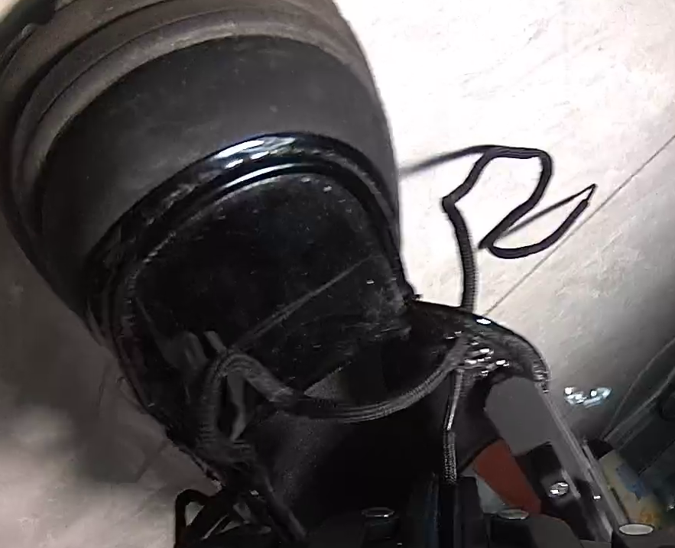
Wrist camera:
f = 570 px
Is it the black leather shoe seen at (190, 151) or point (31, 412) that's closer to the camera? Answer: Looks like the black leather shoe seen at (190, 151).
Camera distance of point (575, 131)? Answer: Depth: 25.1 cm.
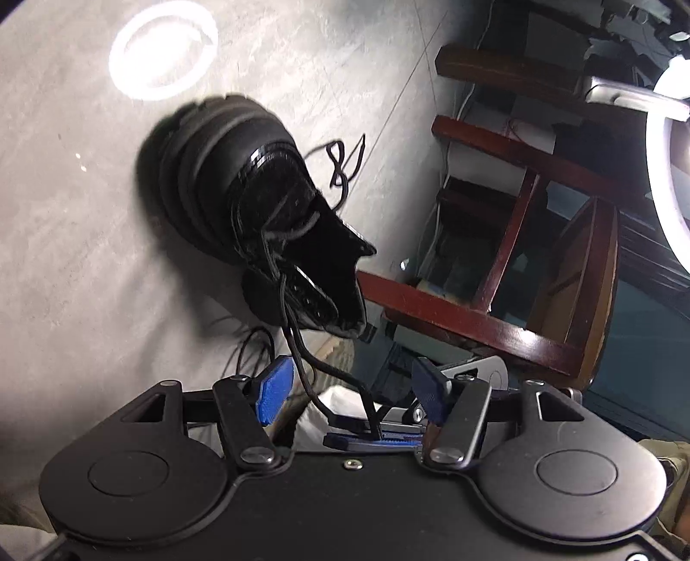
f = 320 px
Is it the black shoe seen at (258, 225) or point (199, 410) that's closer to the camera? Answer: Looks like point (199, 410).
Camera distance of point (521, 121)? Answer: Depth: 71.8 cm.
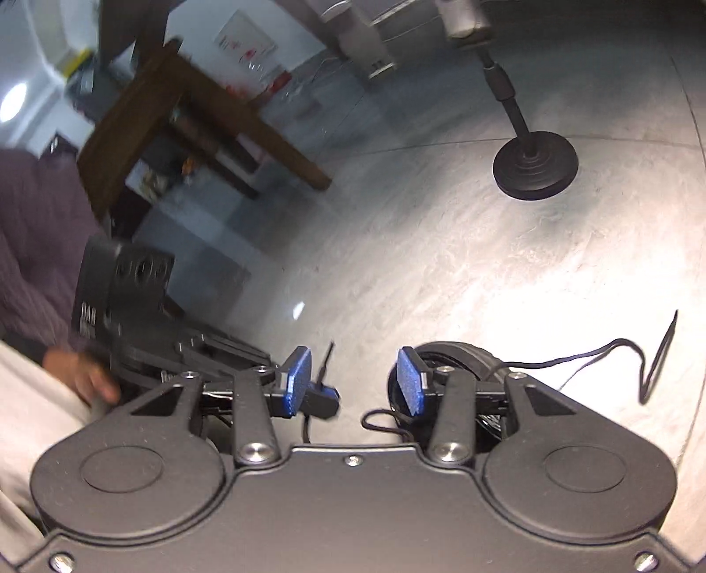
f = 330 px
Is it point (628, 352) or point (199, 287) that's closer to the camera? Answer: Looks like point (628, 352).
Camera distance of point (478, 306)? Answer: Depth: 31.7 cm.
